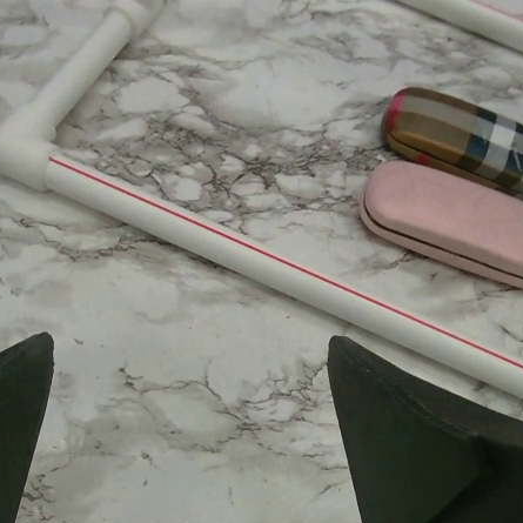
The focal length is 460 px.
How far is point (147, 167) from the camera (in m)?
0.355
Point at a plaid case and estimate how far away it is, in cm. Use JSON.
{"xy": [437, 129], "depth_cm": 36.7}
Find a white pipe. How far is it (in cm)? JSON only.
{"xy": [22, 153], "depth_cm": 30.8}
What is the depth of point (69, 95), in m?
0.347
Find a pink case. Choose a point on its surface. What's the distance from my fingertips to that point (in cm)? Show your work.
Where the fingertips would meet: pixel (189, 346), depth ~ 14.9 cm
Pink case: pixel (446, 218), depth ~ 33.2 cm
Ahead = object depth - fingertip depth = 33.2 - 14.9 = 18.3 cm
Right of the fingertips ~ 17.7 cm
Down from the fingertips ~ -6.9 cm
Straight-line distance = sqrt(ahead**2 + right**2 + down**2) = sqrt(18.3**2 + 17.7**2 + (-6.9)**2) = 26.4 cm
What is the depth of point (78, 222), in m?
0.327
